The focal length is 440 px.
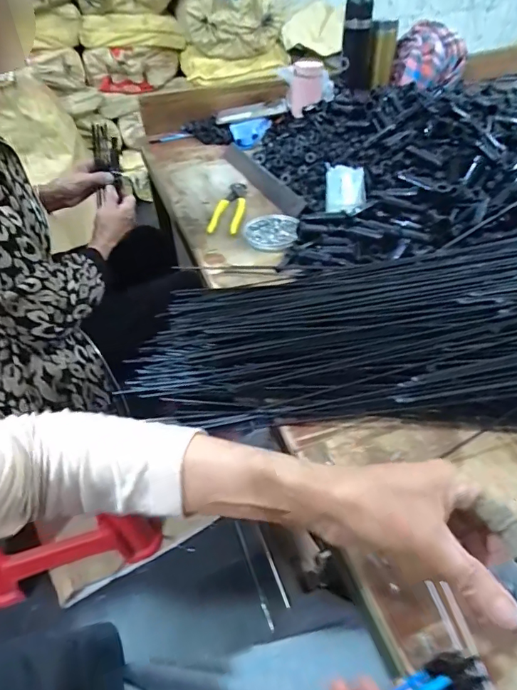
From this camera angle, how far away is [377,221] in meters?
0.647

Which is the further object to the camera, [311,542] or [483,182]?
[311,542]

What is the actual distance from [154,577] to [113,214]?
824mm

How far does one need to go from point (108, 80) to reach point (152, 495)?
2107 millimetres

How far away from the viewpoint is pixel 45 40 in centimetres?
172.8

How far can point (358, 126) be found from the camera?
82.8 cm

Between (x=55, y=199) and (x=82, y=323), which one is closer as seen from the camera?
(x=82, y=323)

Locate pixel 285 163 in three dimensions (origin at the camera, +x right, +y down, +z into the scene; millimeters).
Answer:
(50, -341, 829)

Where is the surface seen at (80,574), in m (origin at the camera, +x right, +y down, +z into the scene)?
(-0.405, 0.522, 1.026)

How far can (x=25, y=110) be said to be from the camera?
1663 millimetres

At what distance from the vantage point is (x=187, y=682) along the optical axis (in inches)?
14.23

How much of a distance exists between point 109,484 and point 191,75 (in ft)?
6.830

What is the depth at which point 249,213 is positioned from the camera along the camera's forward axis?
745 mm

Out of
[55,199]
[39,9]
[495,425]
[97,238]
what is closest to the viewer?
[495,425]

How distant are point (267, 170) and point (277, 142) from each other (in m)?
0.149

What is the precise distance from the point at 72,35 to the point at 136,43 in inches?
10.18

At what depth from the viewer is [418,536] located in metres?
0.259

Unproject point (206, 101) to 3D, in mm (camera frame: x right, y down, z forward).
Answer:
(-121, -563, 1015)

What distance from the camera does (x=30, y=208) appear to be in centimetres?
63.9

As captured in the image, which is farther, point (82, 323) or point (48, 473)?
point (82, 323)

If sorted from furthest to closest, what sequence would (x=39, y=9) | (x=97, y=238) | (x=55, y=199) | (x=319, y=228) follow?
(x=39, y=9), (x=55, y=199), (x=97, y=238), (x=319, y=228)

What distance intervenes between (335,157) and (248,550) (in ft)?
2.907

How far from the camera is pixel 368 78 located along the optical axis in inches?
41.96
